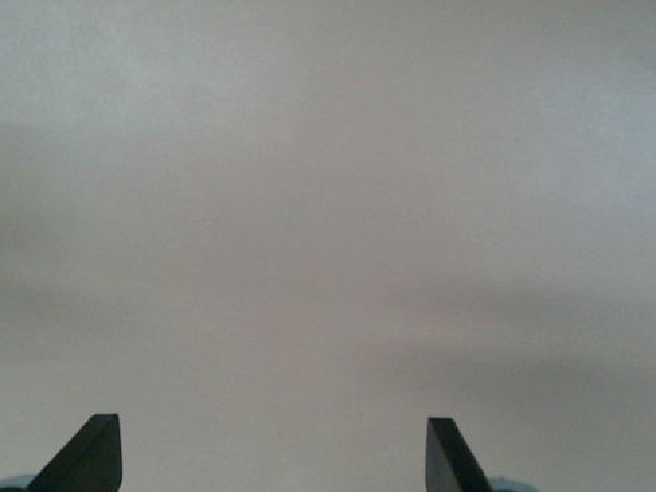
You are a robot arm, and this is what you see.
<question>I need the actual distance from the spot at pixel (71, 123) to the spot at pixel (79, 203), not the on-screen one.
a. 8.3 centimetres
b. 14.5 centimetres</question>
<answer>a.</answer>
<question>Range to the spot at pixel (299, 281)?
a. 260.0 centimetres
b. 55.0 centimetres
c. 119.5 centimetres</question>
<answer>b.</answer>
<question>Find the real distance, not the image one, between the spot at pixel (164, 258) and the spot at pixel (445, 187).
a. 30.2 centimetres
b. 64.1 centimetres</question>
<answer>a.</answer>
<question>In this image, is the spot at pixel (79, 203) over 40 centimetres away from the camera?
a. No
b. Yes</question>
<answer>b.</answer>
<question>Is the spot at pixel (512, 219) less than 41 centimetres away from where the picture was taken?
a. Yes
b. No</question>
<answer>b.</answer>
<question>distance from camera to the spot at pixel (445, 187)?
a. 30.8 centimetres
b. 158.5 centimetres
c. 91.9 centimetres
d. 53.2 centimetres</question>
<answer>d.</answer>
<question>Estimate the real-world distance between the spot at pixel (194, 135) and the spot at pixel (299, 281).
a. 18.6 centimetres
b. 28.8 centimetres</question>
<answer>a.</answer>
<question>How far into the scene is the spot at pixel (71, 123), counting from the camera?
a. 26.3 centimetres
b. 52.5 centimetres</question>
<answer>b.</answer>
